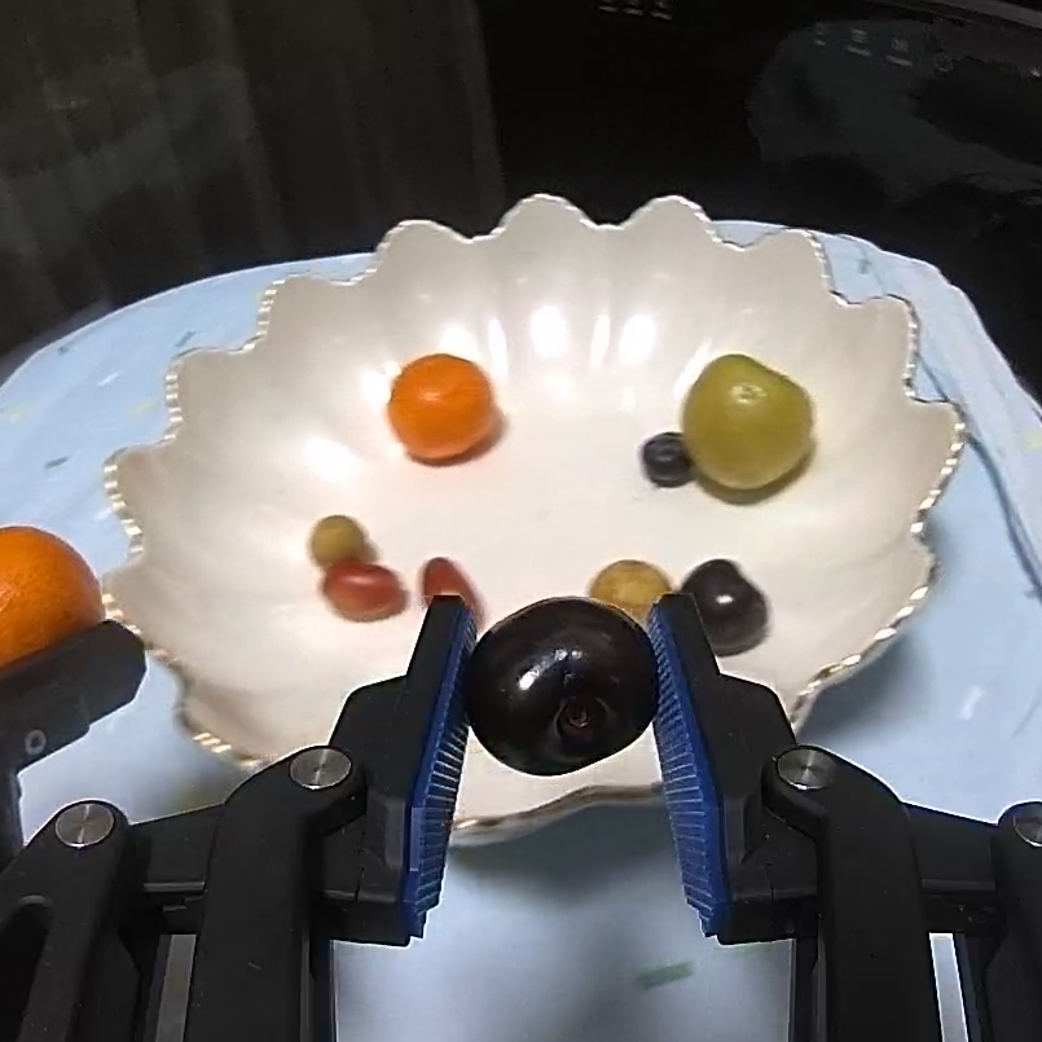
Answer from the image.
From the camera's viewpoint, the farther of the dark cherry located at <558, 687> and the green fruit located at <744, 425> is the green fruit.
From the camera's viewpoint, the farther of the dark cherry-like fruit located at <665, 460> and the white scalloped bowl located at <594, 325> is the white scalloped bowl.
